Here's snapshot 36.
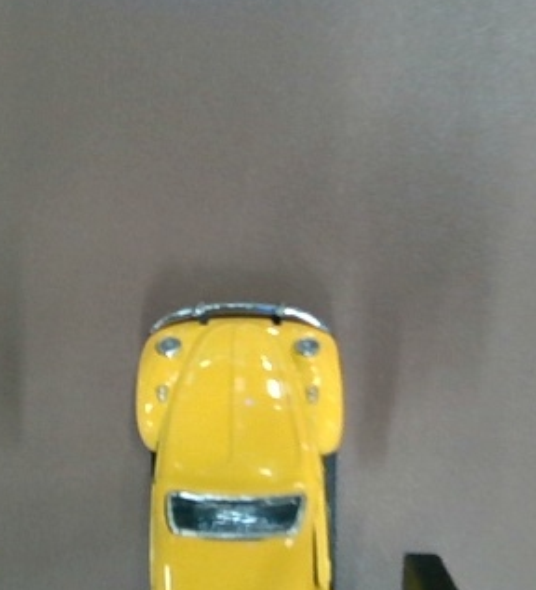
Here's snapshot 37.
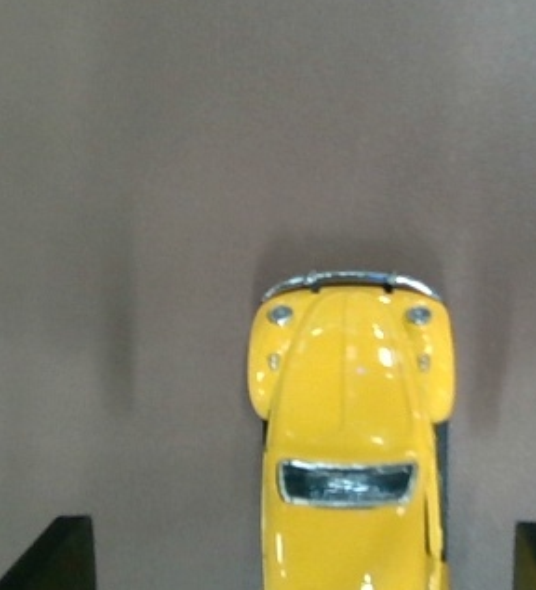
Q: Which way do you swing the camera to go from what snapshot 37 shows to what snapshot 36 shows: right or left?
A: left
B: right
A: B
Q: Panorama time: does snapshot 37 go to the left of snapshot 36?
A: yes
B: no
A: A
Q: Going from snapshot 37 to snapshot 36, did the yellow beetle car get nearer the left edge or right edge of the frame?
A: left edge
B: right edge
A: A
